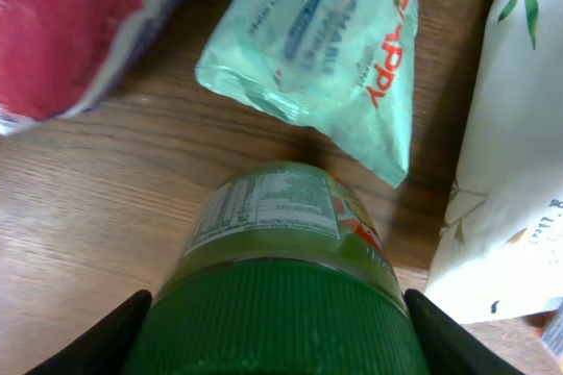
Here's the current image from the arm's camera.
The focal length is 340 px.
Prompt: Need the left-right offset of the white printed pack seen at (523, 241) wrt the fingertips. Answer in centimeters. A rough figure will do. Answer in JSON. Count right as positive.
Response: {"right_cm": 8}

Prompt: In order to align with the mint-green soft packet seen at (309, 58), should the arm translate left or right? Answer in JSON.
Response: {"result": "right"}

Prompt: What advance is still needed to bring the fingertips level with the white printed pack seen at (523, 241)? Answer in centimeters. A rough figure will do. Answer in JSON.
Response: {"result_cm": 2}

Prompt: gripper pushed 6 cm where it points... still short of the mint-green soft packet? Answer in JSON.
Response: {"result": false}

